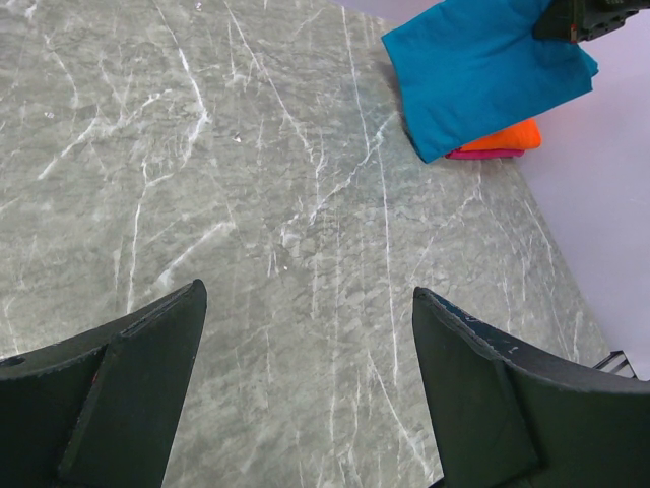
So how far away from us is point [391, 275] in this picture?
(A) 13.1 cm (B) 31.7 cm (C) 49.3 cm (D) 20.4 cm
C
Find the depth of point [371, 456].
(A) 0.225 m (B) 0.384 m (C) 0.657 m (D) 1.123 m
B
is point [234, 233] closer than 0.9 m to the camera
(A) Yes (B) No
A
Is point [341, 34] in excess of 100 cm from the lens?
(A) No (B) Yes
A
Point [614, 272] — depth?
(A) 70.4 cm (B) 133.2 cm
A
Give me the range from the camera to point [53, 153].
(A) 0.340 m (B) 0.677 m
A
